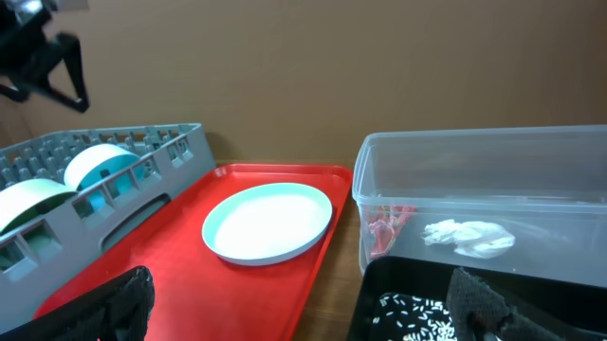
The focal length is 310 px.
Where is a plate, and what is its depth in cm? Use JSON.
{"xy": [266, 224], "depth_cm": 45.3}
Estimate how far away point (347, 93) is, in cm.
56.0
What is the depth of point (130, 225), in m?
0.472
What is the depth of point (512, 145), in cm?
38.9
